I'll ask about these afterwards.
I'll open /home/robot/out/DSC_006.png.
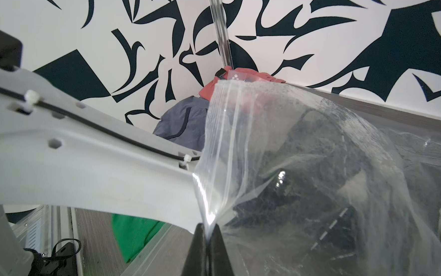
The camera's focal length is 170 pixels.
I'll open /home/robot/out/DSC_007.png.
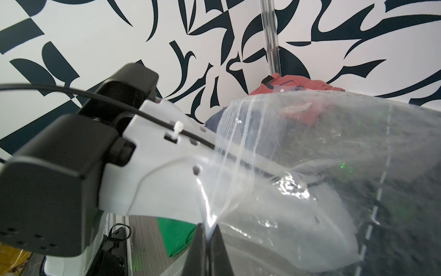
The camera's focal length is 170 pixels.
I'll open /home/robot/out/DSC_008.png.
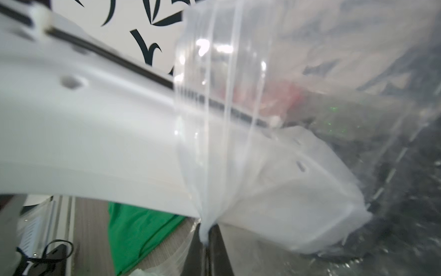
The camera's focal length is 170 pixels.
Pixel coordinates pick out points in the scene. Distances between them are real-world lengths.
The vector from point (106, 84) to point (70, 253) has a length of 46 centimeters.
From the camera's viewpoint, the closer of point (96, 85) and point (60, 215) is point (96, 85).
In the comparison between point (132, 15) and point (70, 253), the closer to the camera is point (70, 253).
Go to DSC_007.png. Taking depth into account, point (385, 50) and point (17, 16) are 86 centimeters apart.
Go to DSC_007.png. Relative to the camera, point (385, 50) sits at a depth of 42 centimeters.
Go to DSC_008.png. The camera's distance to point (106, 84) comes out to 6 centimeters.
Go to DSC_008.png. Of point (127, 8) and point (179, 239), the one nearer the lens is point (179, 239).
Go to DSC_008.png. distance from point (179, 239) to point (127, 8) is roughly 56 centimeters
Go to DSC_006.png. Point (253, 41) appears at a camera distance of 60 centimeters.
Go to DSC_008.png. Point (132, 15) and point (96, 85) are 54 centimeters apart.
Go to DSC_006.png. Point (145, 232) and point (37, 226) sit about 37 centimeters from each other.
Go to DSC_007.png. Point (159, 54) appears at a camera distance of 51 centimeters.
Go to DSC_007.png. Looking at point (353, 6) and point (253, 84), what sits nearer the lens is point (353, 6).
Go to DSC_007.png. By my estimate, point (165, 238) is 38 centimeters from the camera.
